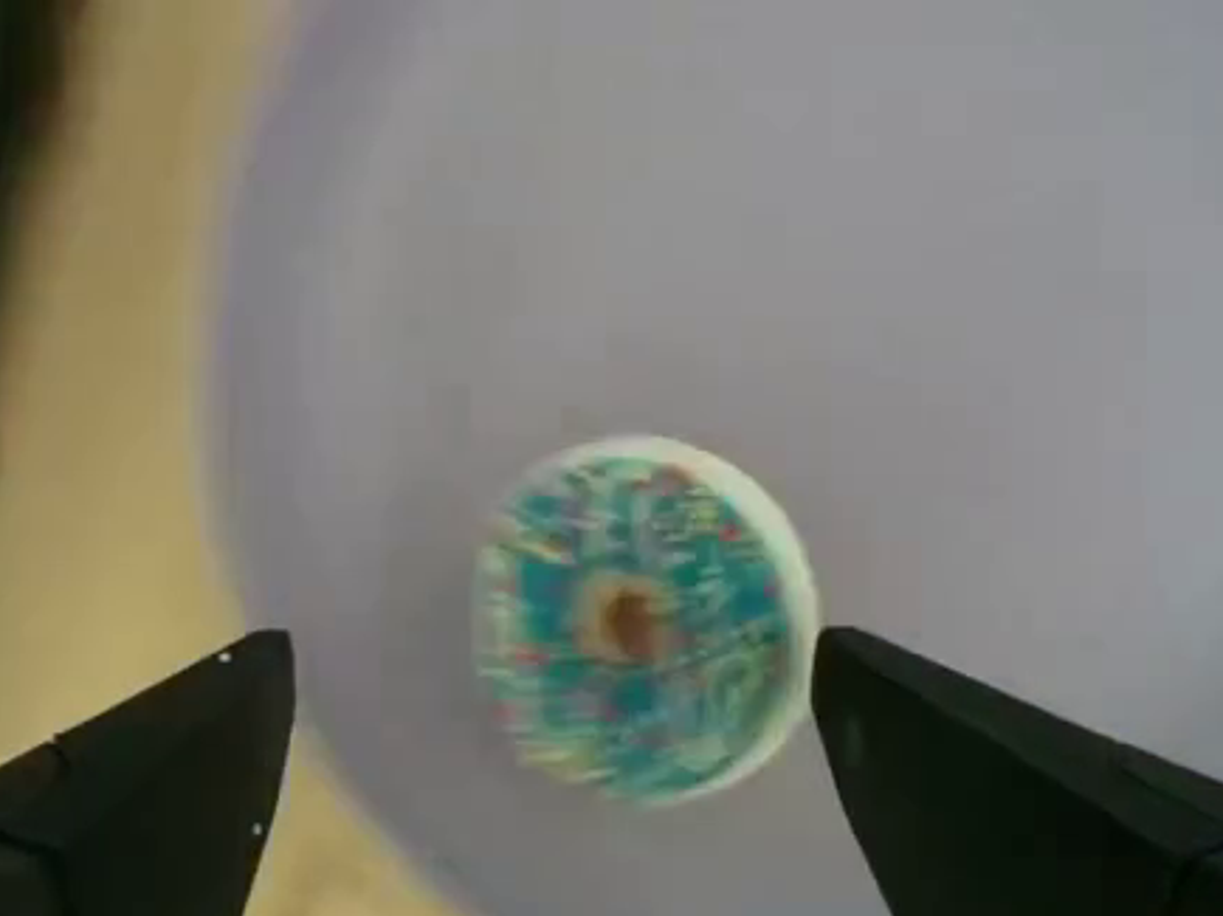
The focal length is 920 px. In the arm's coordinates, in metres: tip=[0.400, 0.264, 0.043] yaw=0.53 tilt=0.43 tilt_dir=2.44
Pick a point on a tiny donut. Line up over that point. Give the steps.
Tiny donut: at (641, 621)
Going straight down, the gripper lands at: (569, 664)
Gap right in the image ≈ 0.010 m
Gap up in the image ≈ 0.006 m
Image right, in the arm's axes = (cos(yaw), sin(yaw)) = (cos(0.53), sin(0.53)) = (0.863, 0.506)
Image up, in the arm's axes = (-sin(yaw), cos(yaw)) = (-0.506, 0.863)
Move = gap right × image right + gap up × image up = 0.010 × (0.863, 0.506) + 0.006 × (-0.506, 0.863) = (0.006, 0.010) m
Goal = tip + move = (0.400, 0.264) + (0.006, 0.010) = (0.406, 0.274) m
Length of the move = √(0.006² + 0.010²) = 0.012 m
Already lined up (within 0.02 m)? 0.012 < 0.02, so yes
